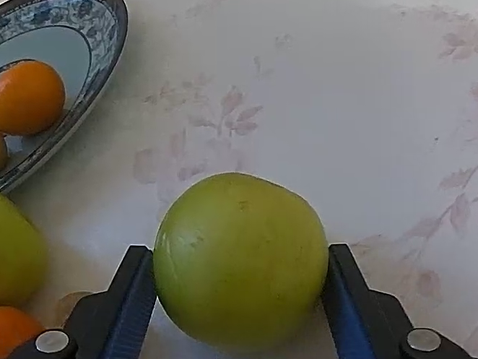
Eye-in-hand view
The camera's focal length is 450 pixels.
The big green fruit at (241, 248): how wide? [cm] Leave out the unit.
4.2
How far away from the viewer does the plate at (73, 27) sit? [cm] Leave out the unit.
24.2
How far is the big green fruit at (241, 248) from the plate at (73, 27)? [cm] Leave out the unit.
19.7
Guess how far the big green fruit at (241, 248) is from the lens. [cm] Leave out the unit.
9.7
